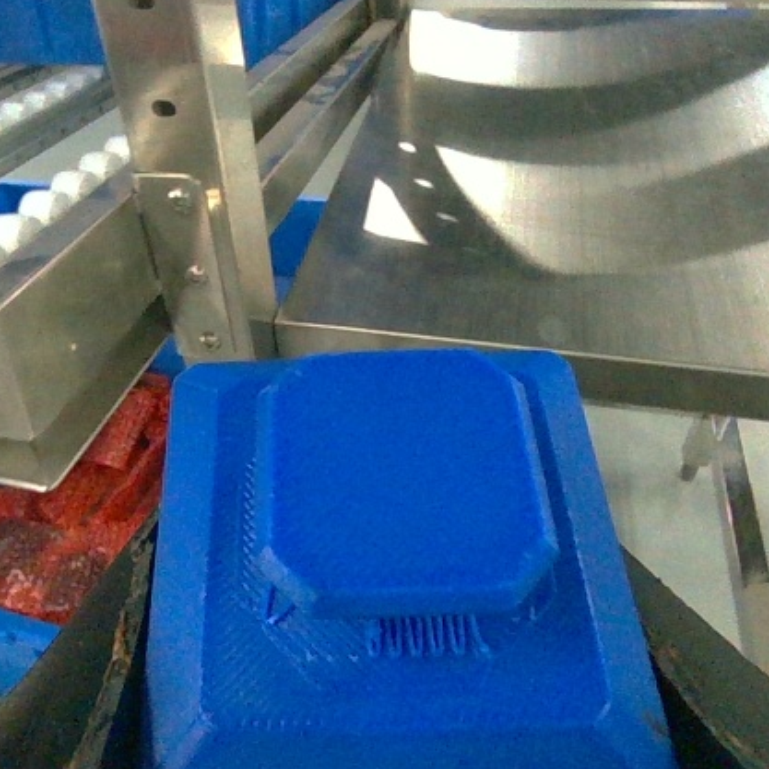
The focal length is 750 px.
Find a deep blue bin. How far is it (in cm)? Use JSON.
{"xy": [391, 598], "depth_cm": 6.2}
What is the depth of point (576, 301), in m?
0.478
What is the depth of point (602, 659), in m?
0.063
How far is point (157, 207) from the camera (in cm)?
39.1
